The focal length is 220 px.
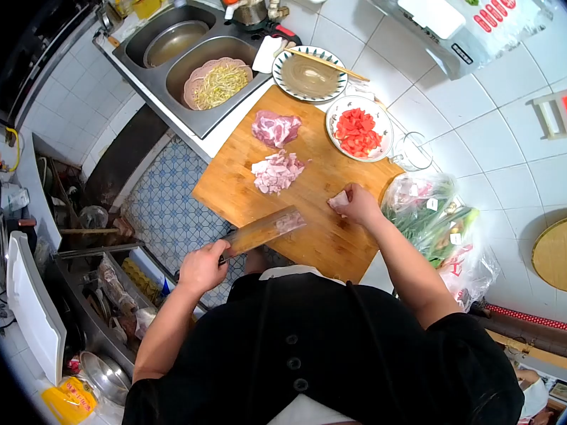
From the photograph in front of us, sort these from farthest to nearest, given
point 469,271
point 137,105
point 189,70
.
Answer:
1. point 137,105
2. point 189,70
3. point 469,271

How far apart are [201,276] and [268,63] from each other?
1.911 feet

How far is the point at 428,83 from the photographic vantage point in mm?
361

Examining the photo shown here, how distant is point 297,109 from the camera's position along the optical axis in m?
0.527

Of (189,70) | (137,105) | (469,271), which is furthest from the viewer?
(137,105)

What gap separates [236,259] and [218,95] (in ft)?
3.048

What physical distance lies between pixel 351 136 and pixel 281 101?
204 mm

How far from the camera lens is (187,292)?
34.6cm

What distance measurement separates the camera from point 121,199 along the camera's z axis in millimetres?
1183

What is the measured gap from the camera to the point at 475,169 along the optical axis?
1.366 ft

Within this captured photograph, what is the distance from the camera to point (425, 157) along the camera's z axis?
1.837 ft

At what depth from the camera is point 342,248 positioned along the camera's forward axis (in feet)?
1.708

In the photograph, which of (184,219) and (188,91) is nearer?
(188,91)

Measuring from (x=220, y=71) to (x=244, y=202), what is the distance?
20.04 inches

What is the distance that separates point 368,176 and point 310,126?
198 millimetres

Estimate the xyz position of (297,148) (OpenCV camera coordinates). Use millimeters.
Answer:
(34, -157, 522)

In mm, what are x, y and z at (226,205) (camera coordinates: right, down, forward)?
(-133, -17, 499)

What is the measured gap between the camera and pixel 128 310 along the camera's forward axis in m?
0.732

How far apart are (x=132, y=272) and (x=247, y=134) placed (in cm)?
115.7

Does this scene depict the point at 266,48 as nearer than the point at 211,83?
Yes

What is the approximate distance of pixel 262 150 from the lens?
1.677 feet

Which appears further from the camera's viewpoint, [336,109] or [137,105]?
[137,105]

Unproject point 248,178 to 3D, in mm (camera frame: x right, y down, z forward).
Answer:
(-82, -79, 508)
